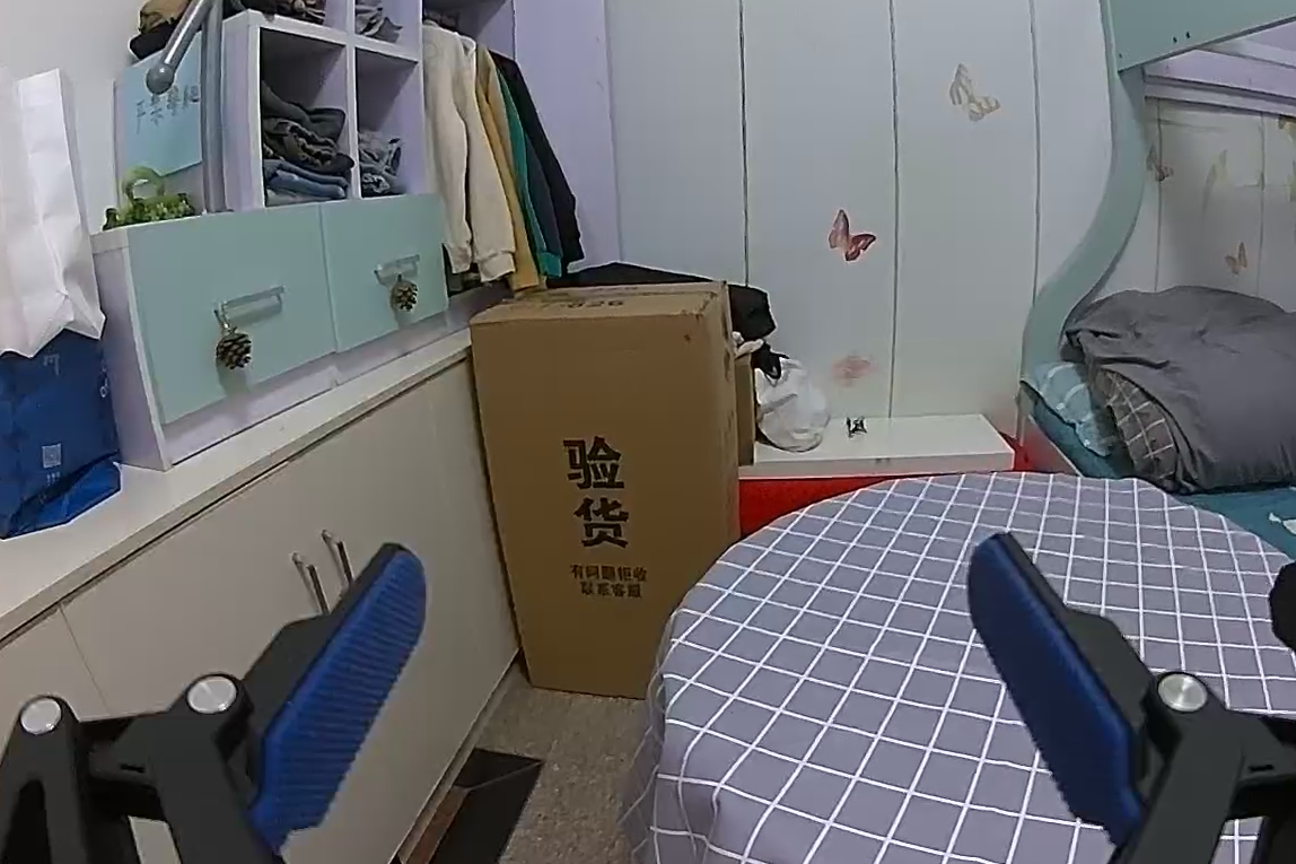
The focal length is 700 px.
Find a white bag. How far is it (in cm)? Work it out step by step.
Location: (790, 407)
Opposite edges: (789, 358), (795, 450)
Size in the image = √((795 − 789)² + (450 − 358)²) = 92 px
Real size ≈ 23.3 cm
Depth = focal length × real size ÷ size in the image = 700 × 23.3 ÷ 92 = 177.3 cm
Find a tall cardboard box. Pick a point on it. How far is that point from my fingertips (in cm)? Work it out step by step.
Where the fingertips would meet: at (691, 534), depth ≈ 13.1 cm
Tall cardboard box: at (609, 417), depth ≈ 121.6 cm
Forward = object depth − fingertip depth = 121.6 − 13.1 = 108.5 cm
Right of the fingertips ≈ -14.6 cm
Down from the fingertips ≈ 7.9 cm
Distance = √(forward² + right² + down²) = √(108.5² + (-14.6)² + 7.9²) = 109.8 cm
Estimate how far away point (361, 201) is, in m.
1.046
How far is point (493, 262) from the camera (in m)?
1.369
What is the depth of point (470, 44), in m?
1.365
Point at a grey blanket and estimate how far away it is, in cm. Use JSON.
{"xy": [1267, 396], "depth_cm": 105.9}
